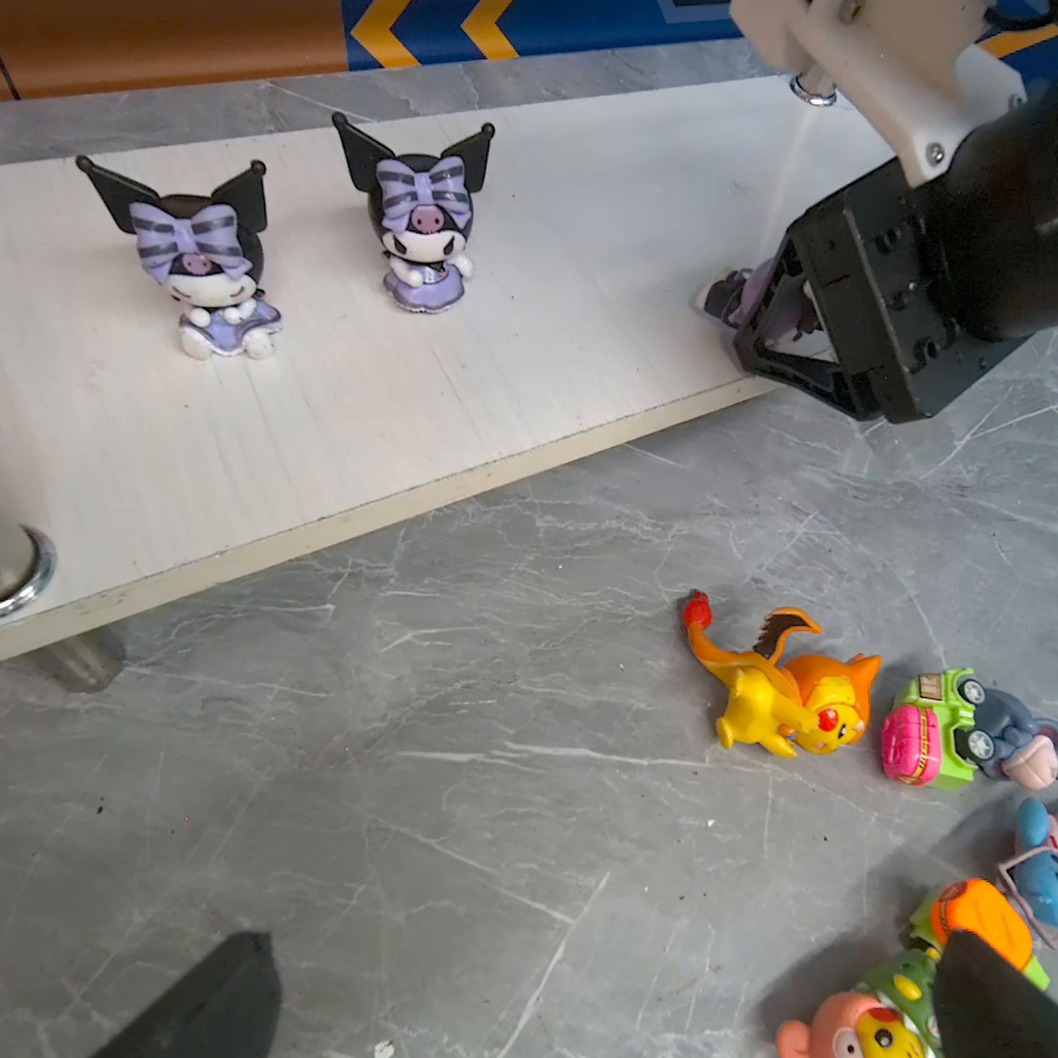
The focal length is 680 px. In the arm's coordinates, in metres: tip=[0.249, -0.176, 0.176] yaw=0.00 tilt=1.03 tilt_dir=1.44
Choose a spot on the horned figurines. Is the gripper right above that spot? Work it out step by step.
Horned figurines: at (203, 257)
Going straight down, the gripper lands at: (514, 1002)
Gap right in the image ≈ -0.122 m
Gap up in the image ≈ 0.195 m
Image right, in the arm's axes = (cos(yaw), sin(yaw)) = (cos(0.00), sin(0.00)) = (1.000, 0.000)
Image up, in the arm's axes = (-sin(yaw), cos(yaw)) = (0.000, 1.000)
Move = gap right * image right + gap up * image up = -0.122 * (1.000, 0.000) + 0.195 * (0.000, 1.000) = (-0.122, 0.195) m
Target = tip + move = (0.249, -0.176) + (-0.122, 0.195) = (0.127, 0.019) m
Length of the move = sqrt((-0.122)^2 + 0.195^2) = 0.230 m
Lined up (within 0.02 m)? 0.230 >= 0.02, so no
